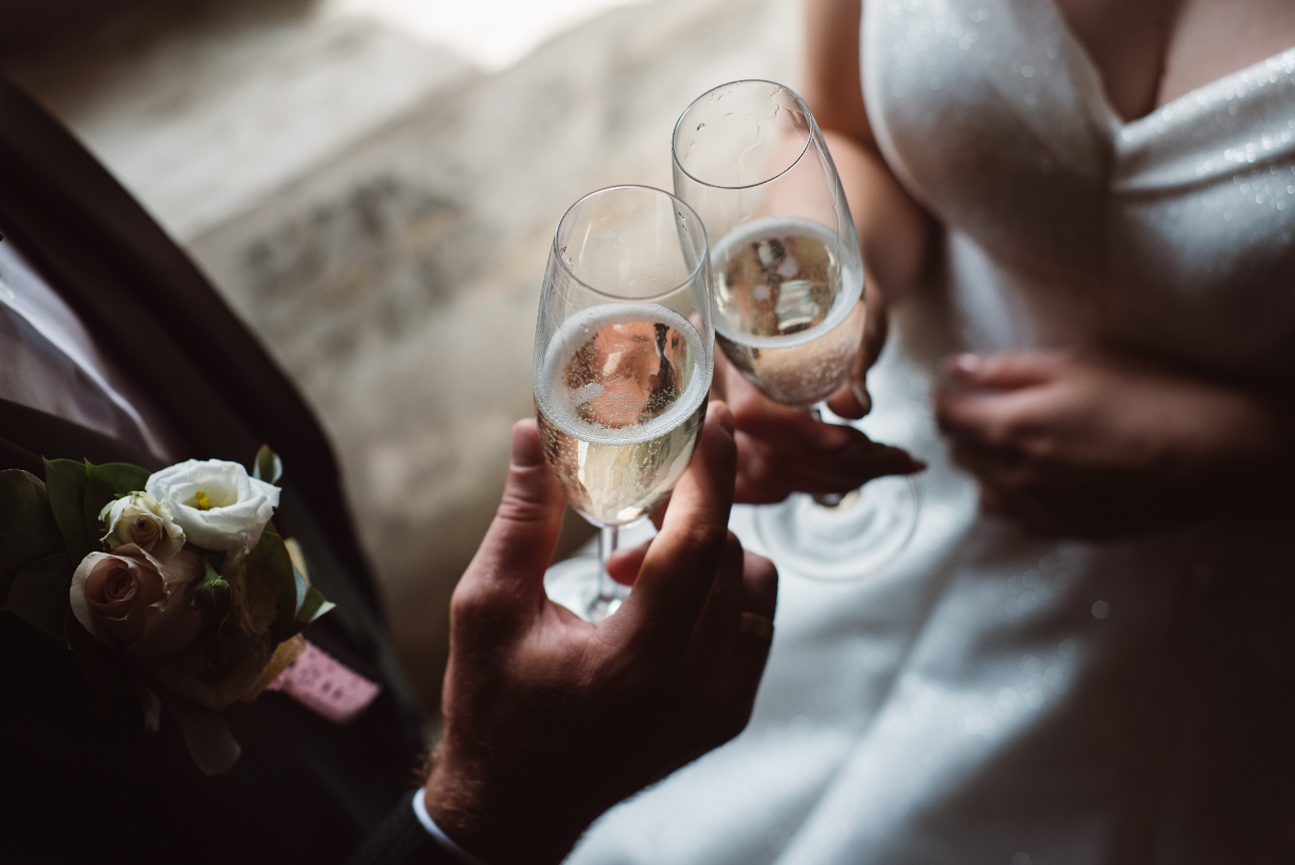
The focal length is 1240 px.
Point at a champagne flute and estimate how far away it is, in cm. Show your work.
Location: (789, 298)
Opposite edges: (735, 84), (855, 575)
Size in pixels = √((855 - 735)² + (575 - 84)²) = 505 px
Actual size ≈ 17.5 cm
Distance from the camera = focal length × actual size / size in pixels = 1240 × 17.5 / 505 = 43.0 cm
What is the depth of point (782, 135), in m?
0.418
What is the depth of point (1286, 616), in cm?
51.9
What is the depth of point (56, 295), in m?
0.440
